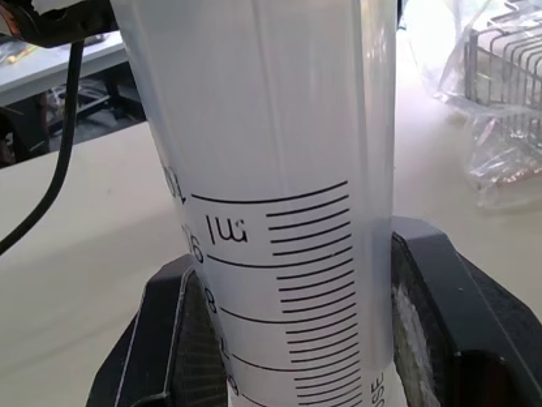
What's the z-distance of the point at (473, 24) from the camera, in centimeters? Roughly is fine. 45 centimeters
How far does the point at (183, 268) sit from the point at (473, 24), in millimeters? 437 millimeters
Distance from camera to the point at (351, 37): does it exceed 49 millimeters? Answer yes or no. yes
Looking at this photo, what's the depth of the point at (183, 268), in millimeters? 83 millimeters
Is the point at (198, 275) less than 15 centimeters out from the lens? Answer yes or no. yes
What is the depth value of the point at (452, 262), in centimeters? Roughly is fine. 7 centimeters
